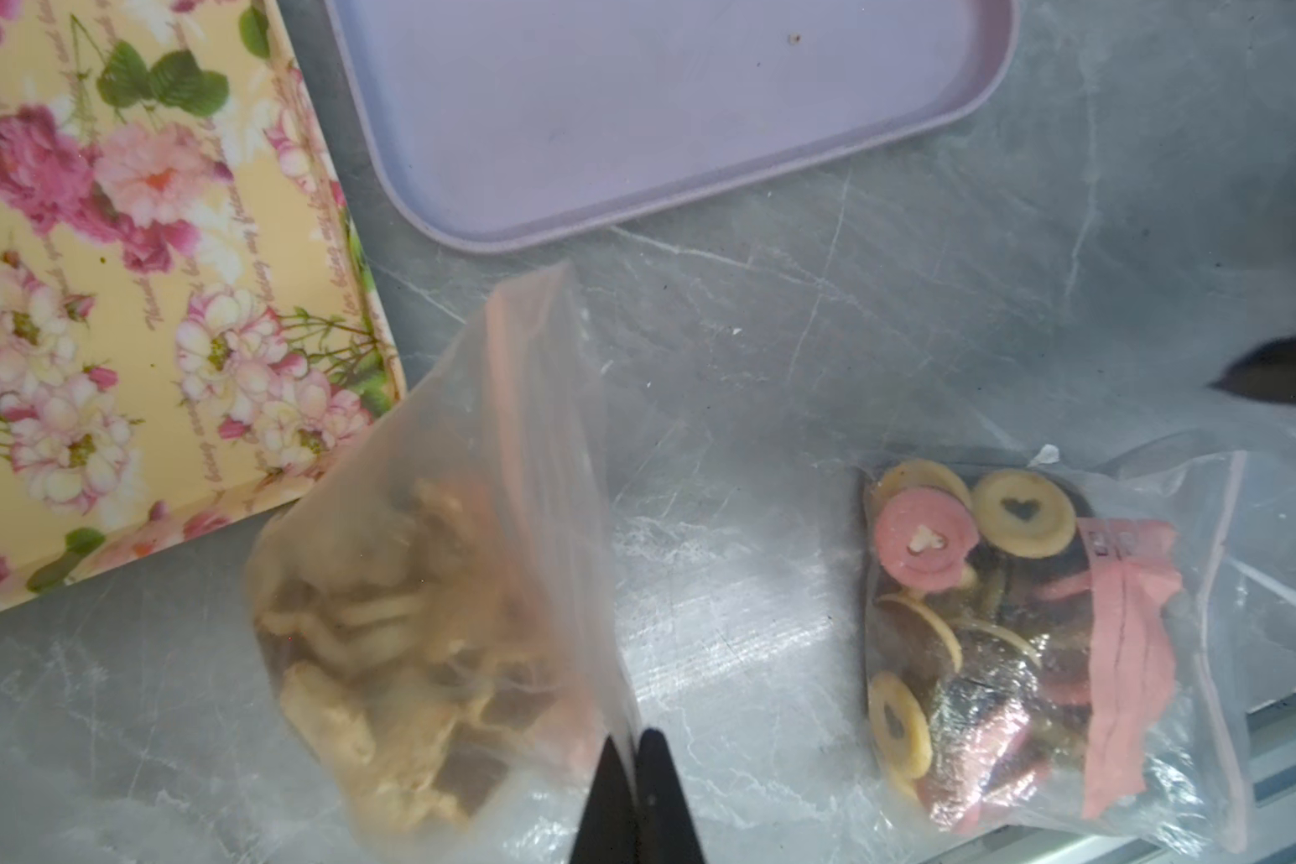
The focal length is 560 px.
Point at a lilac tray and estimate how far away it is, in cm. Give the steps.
Position in the image: (580, 89)
Opposite edges: (356, 99), (983, 99)
Size in the image = 983 − 356 = 627 px
Real size ≈ 21.3 cm
Depth = focal length × real size ÷ size in the image = 560 × 21.3 ÷ 627 = 19.0 cm
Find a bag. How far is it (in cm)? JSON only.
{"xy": [1055, 705], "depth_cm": 17.8}
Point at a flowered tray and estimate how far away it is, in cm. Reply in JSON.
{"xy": [122, 344], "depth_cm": 17.7}
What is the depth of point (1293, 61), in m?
0.219
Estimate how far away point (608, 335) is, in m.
0.197
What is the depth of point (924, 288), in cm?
20.8
